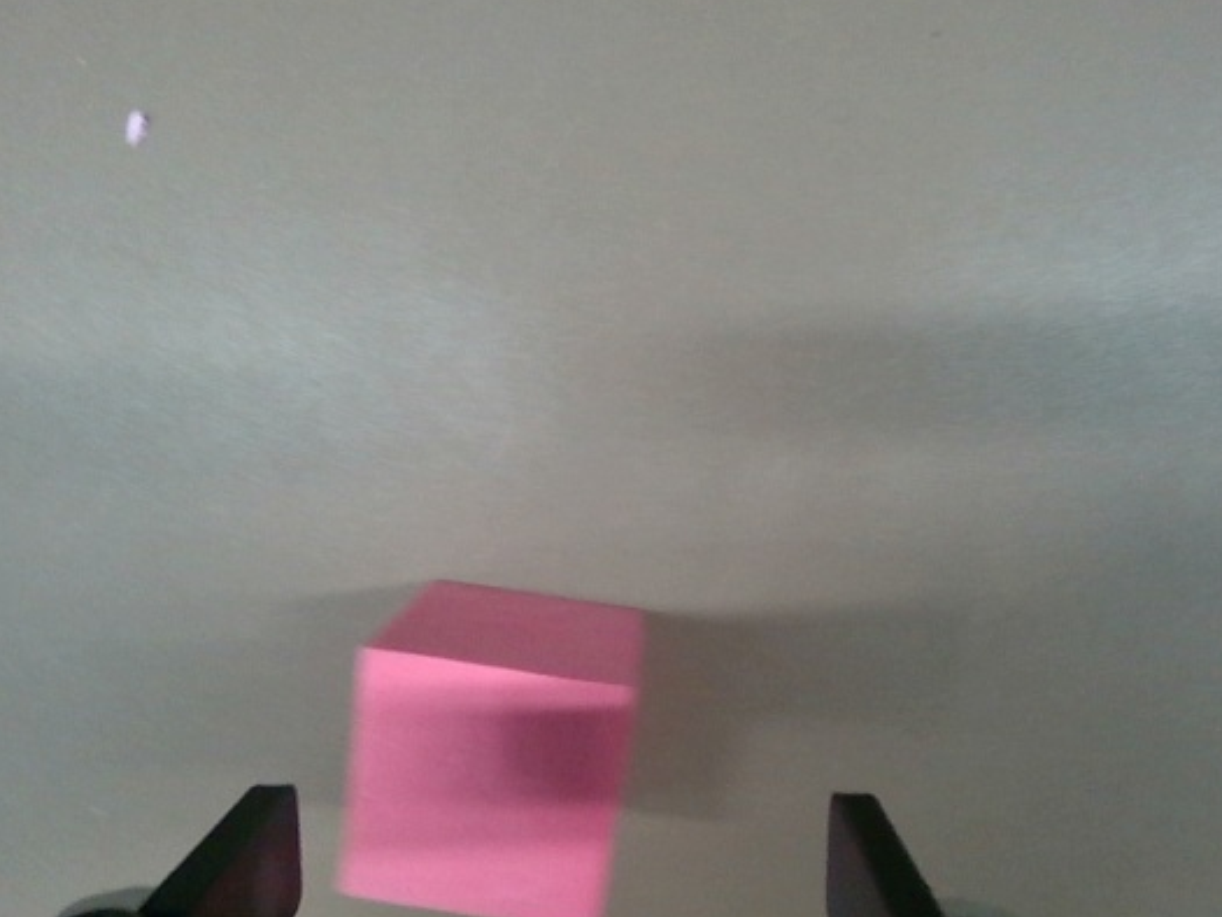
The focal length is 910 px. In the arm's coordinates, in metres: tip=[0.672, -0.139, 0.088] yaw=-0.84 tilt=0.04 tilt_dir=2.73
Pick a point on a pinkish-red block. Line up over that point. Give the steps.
Pinkish-red block: pixel (492, 785)
Where the gripper would land: (580, 768)
Offset right in the image: about -0.020 m
Offset up in the image: about -0.004 m
Image right, in the arm's axes = (cos(yaw), sin(yaw)) = (cos(-0.84), sin(-0.84)) = (0.667, -0.745)
Image up, in the arm's axes = (-sin(yaw), cos(yaw)) = (0.745, 0.667)
Move = offset right * image right + offset up * image up = -0.020 * (0.667, -0.745) + (-0.004) * (0.745, 0.667) = (-0.016, 0.012) m
Goal = tip + move = (0.672, -0.139) + (-0.016, 0.012) = (0.656, -0.127) m
Length of the move = sqrt((-0.016)^2 + 0.012^2) = 0.02000 m
Lined up before the move (within 0.02 m)? 0.02000 >= 0.02, so no
